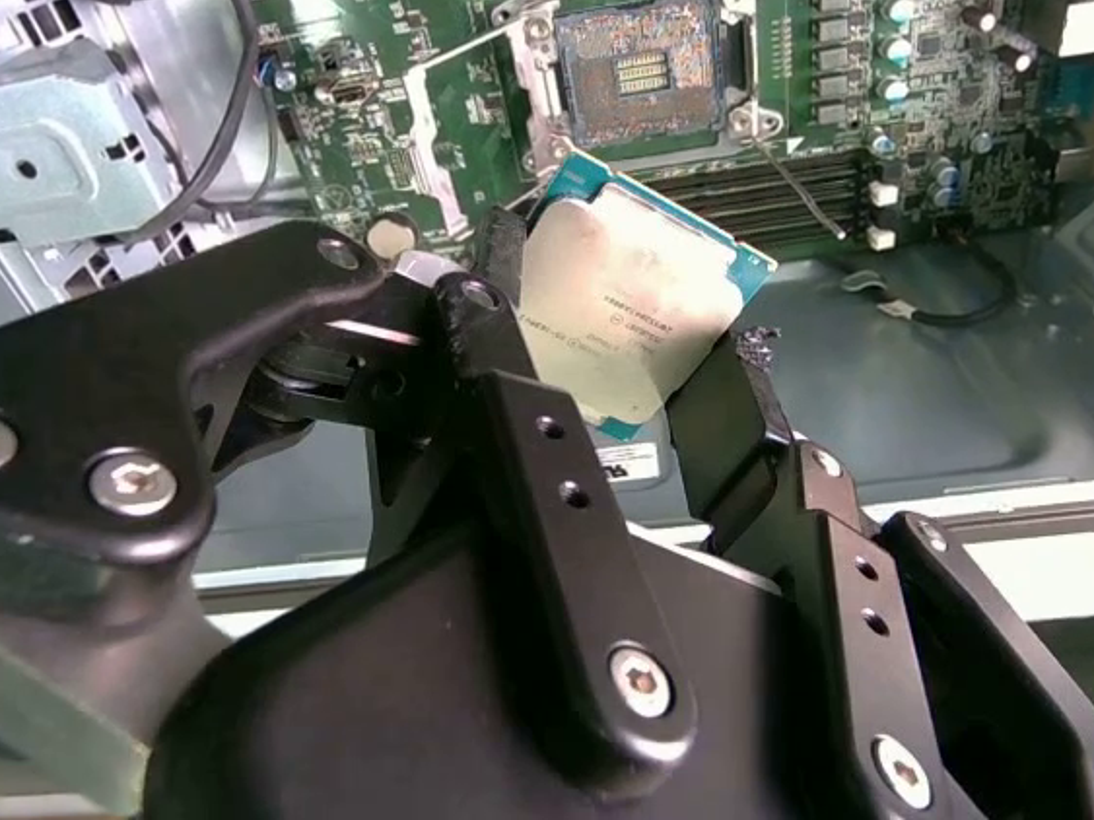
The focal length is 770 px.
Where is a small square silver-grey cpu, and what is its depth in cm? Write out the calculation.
Pixel: (620, 335)
Opposite edges: (525, 247), (705, 355)
Span in pixels = √((705 − 525)² + (355 − 247)²) = 210 px
Real span ≈ 4.2 cm
Distance = focal length × real span ÷ span in pixels = 770 × 4.2 ÷ 210 = 15.4 cm
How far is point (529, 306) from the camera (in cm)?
14.6
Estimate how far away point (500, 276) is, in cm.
12.4
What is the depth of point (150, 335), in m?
0.076
